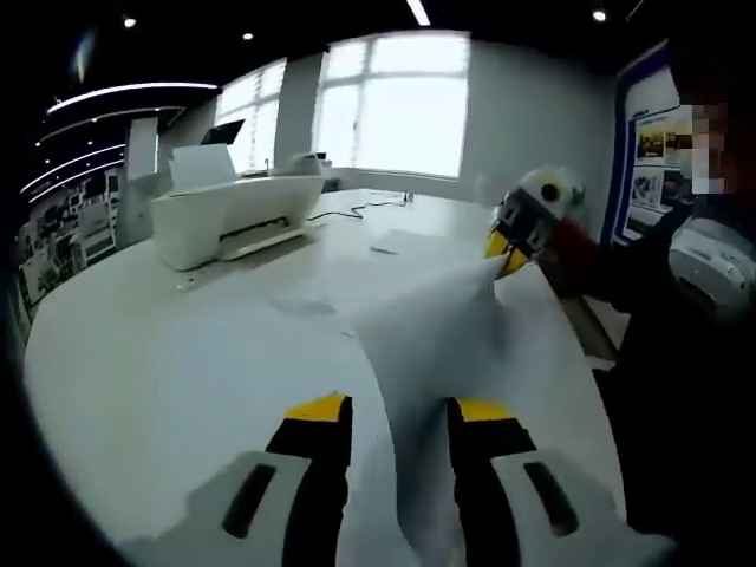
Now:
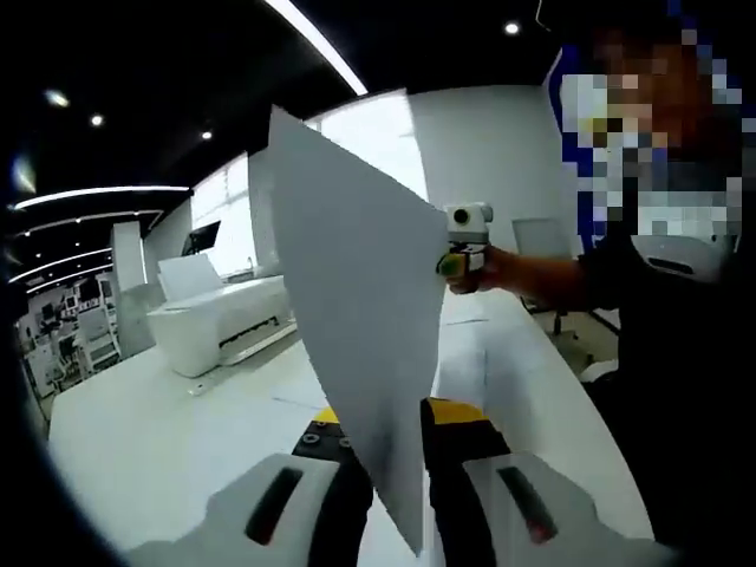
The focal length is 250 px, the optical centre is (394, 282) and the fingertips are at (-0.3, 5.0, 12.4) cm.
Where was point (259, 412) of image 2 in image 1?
[251, 317]
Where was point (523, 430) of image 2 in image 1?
[533, 407]
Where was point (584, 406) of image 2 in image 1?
[590, 391]
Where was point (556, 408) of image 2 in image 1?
[567, 390]
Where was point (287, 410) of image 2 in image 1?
[285, 319]
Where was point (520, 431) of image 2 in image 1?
[530, 408]
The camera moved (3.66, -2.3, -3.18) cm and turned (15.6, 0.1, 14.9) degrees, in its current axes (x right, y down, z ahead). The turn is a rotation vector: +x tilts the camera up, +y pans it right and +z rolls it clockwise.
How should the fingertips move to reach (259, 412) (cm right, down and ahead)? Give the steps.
In image 1: (251, 317)
Lens distortion: too large to triangulate
Estimated depth ~ 26.9 cm
Right of the camera ~ -18.6 cm
Down from the camera ~ 17.8 cm
Offset = (right, down, depth) - fingertips = (-18.6, 17.8, 26.9) - (-0.3, 5.0, 12.4) = (-18.3, 12.8, 14.5) cm
Is that point where the fingertips would close? no
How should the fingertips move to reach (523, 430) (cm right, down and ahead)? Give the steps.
In image 1: (533, 407)
Lens distortion: too large to triangulate
Estimated depth ~ 18.7 cm
Right of the camera ~ 12.6 cm
Down from the camera ~ 14.4 cm
Offset = (right, down, depth) - fingertips = (12.6, 14.4, 18.7) - (-0.3, 5.0, 12.4) = (12.9, 9.4, 6.3) cm
Is that point where the fingertips would close? no
